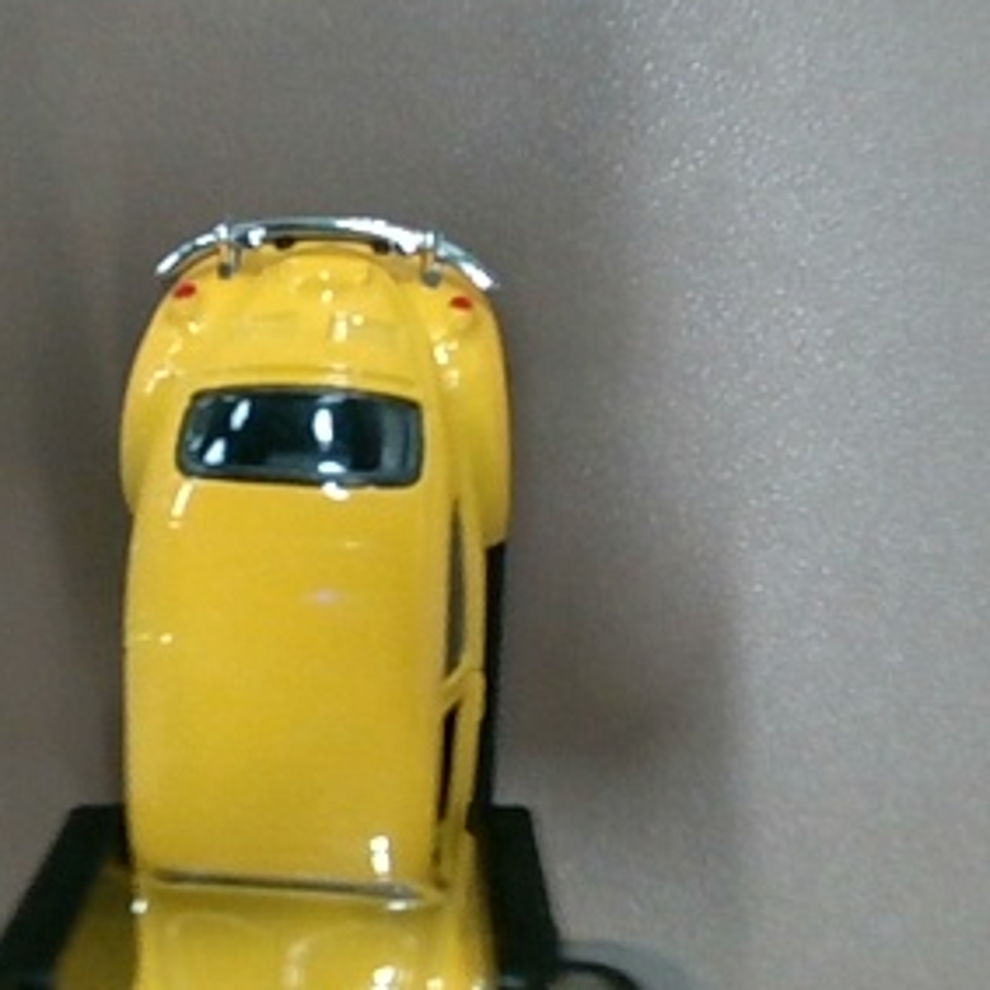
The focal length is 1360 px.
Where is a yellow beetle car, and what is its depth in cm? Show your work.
Position in the image: (316, 397)
Opposite edges: (127, 654), (488, 654)
Apparent span = 488 − 127 = 361 px
True span ≈ 3.9 cm
Depth = focal length × true span / apparent span = 1360 × 3.9 / 361 = 14.7 cm
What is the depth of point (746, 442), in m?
0.171
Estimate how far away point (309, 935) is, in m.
0.142
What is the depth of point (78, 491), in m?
0.177
